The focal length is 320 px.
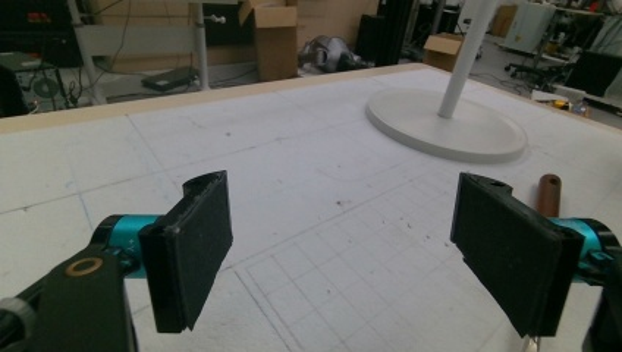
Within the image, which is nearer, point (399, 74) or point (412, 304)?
point (412, 304)

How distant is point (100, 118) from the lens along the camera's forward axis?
0.352m

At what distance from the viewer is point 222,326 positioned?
17.2cm

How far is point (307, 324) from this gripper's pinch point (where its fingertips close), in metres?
0.101

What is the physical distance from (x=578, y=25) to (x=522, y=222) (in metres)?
4.593

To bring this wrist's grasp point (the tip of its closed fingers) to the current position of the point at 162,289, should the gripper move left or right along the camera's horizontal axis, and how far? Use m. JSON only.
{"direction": "left", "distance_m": 0.042}

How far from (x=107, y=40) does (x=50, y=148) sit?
1770 millimetres

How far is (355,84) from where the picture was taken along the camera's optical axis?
546 millimetres

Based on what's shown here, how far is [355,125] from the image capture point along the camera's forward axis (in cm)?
40.5

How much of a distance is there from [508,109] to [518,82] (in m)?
3.332

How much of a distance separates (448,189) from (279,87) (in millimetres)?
301

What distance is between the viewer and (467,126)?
1.353 feet

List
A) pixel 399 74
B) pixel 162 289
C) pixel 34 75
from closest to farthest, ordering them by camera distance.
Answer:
pixel 162 289, pixel 399 74, pixel 34 75

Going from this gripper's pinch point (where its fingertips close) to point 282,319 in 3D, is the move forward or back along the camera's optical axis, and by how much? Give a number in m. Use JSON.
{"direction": "forward", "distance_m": 0.066}

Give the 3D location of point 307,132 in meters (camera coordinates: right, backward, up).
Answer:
(-0.005, -0.374, 0.051)

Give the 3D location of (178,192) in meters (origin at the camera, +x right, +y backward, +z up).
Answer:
(-0.109, -0.260, -0.014)

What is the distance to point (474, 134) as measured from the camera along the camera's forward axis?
0.394m

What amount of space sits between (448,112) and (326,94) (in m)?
0.175

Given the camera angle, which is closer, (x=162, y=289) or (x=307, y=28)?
(x=162, y=289)

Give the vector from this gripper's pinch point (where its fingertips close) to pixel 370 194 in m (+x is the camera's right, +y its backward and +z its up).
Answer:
(0.044, -0.173, -0.009)

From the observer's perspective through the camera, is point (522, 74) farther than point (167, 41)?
Yes

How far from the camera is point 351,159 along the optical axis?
0.335 m

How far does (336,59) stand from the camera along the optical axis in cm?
258.6

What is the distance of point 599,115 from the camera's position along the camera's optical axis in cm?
264.0

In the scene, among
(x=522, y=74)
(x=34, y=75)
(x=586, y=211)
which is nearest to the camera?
(x=586, y=211)

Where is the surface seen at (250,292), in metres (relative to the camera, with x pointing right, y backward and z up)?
(-0.037, -0.192, -0.070)

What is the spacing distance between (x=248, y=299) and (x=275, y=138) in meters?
0.203
